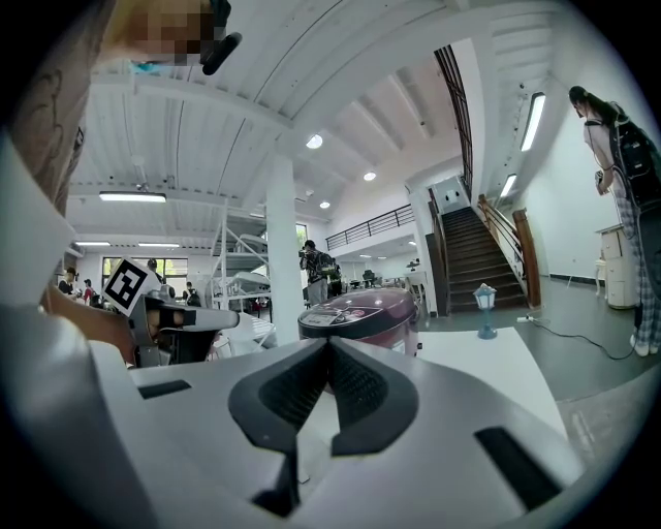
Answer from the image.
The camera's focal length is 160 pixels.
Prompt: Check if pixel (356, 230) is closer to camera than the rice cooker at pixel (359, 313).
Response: No.

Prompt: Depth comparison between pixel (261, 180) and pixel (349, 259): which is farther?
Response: pixel (349, 259)

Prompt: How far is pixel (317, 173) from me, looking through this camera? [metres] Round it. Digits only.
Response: 6.6

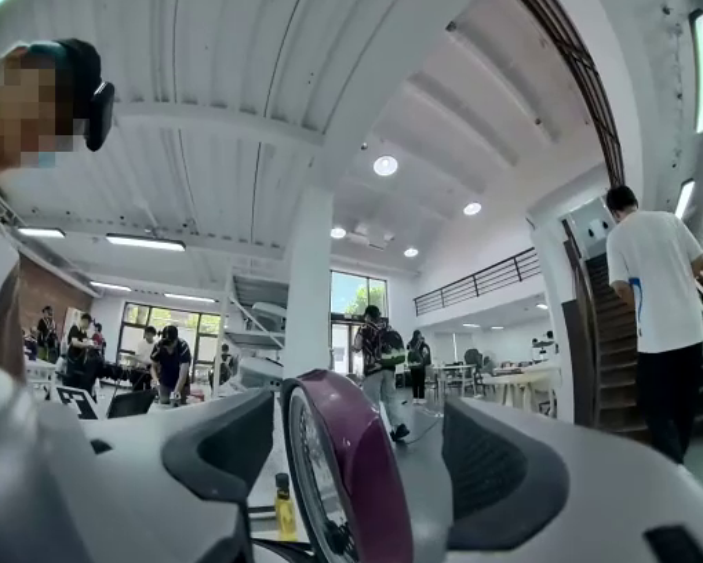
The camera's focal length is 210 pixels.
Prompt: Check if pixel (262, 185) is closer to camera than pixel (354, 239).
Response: Yes.

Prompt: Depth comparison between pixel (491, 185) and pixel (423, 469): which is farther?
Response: pixel (491, 185)

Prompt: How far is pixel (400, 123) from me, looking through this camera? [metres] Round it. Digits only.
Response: 4.5

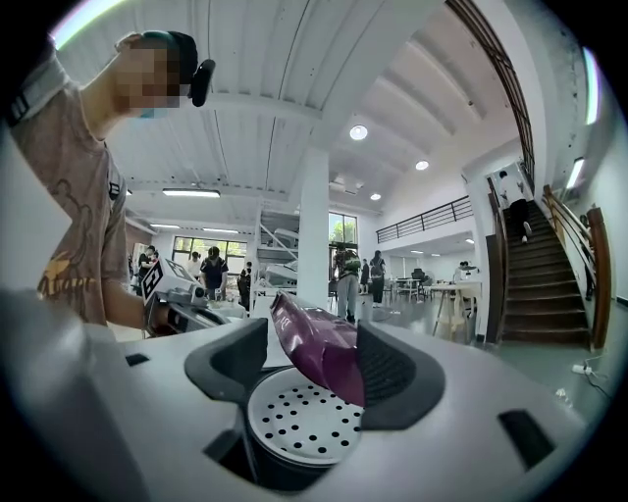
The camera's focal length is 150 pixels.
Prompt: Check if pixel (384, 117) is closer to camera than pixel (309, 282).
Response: No.

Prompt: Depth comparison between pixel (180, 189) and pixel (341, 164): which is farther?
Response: pixel (341, 164)

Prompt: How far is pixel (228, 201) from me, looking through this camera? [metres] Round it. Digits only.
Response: 3.4

